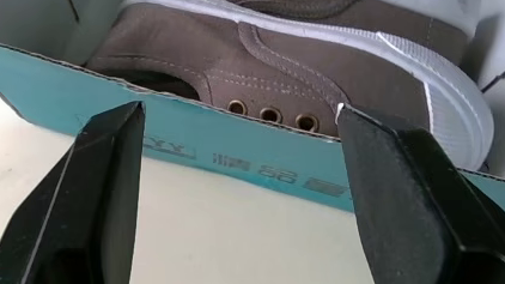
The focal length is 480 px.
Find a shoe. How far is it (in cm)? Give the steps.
Position in the image: (188, 43)
Opposite edges: (114, 27), (491, 117)
Size in the image = √((491 - 114)² + (117 - 27)²) = 388 px
Actual size ≈ 14.9 cm
Depth = focal length · actual size / size in the image = 480 · 14.9 / 388 = 18.4 cm
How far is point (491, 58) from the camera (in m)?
0.20
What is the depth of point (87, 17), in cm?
26.4
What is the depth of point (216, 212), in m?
0.21
